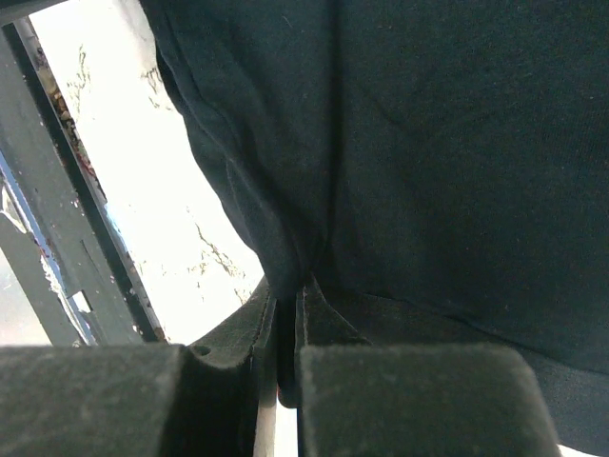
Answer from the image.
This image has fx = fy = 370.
Of the point at (169, 235) and the underwear at (428, 143), the one in front from the camera's view is the underwear at (428, 143).
The distance from the camera to the point at (49, 259) is 26.3 centimetres.
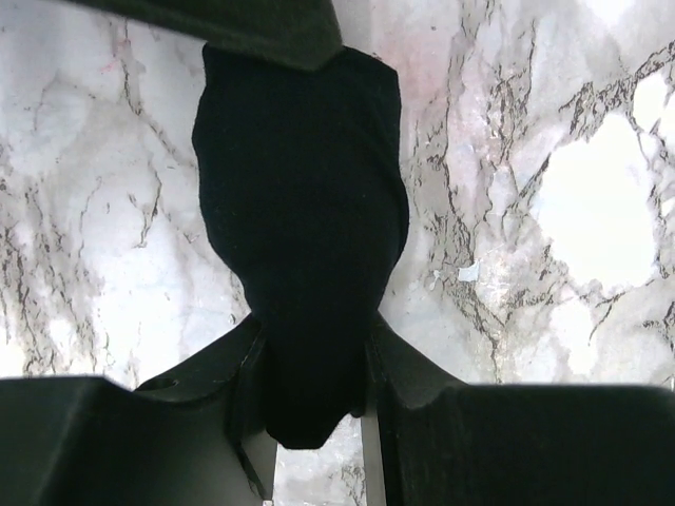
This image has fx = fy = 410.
Of the marble table at (570, 211) and the underwear at (301, 190), the one in front from the camera's view is the underwear.
The distance from the camera to the point at (408, 333) is 15.3 centimetres.
